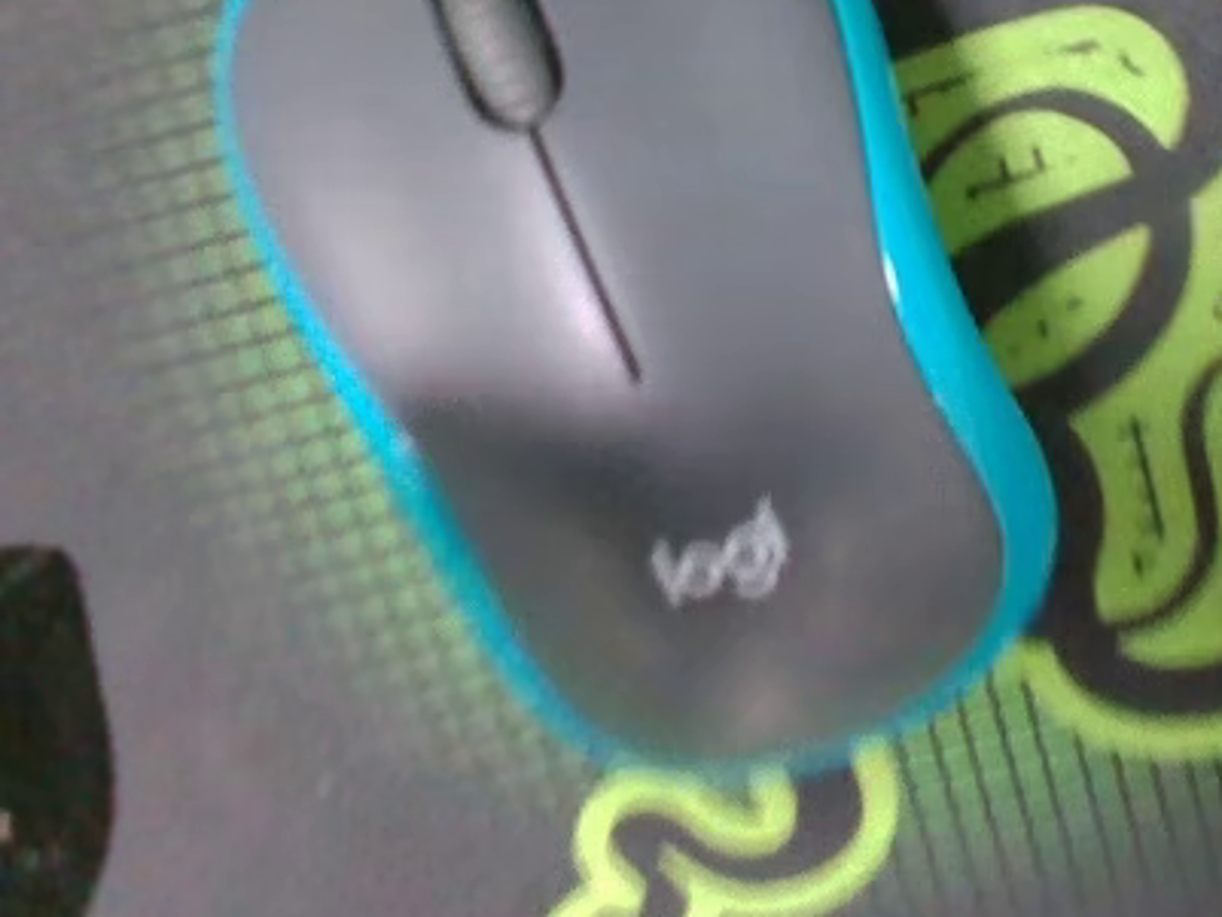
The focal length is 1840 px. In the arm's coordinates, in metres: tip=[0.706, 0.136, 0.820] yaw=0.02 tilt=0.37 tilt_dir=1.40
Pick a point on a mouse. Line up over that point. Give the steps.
Mouse: pixel (626, 293)
Going straight down, the gripper lands at: (810, 579)
Gap right in the picture ~ -0.015 m
Gap up in the picture ~ 0.023 m
Picture right, in the arm's axes = (cos(yaw), sin(yaw)) = (cos(0.02), sin(0.02)) = (1.000, 0.020)
Picture up, in the arm's axes = (-sin(yaw), cos(yaw)) = (-0.020, 1.000)
Move = gap right * picture right + gap up * picture up = -0.015 * (1.000, 0.020) + 0.023 * (-0.020, 1.000) = (-0.015, 0.023) m
New position = tip + move = (0.706, 0.136) + (-0.015, 0.023) = (0.691, 0.159) m
Length of the move = sqrt((-0.015)**2 + 0.023**2) = 0.027 m
Lined up before the move (within 0.02 m)? 0.027 >= 0.02, so no
